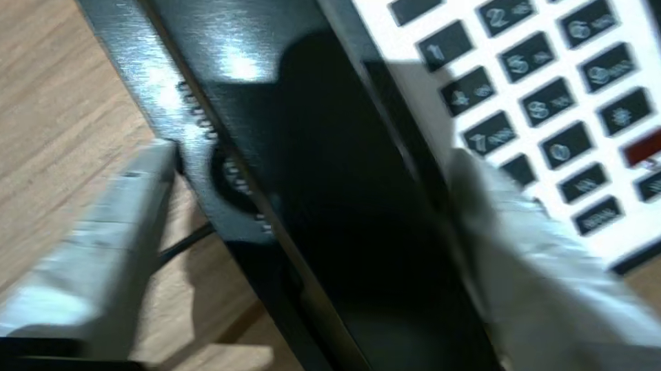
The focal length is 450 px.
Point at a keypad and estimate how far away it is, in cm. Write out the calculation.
Pixel: (540, 65)
Edges: (505, 69), (548, 45)
Size in the image = sqrt((548 - 505)^2 + (69 - 45)^2) = 49 px
Actual size ≈ 1.3 cm
Distance = focal length * actual size / size in the image = 450 * 1.3 / 49 = 11.9 cm
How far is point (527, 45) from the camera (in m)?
0.124
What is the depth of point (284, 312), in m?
0.137
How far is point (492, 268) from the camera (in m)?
0.077
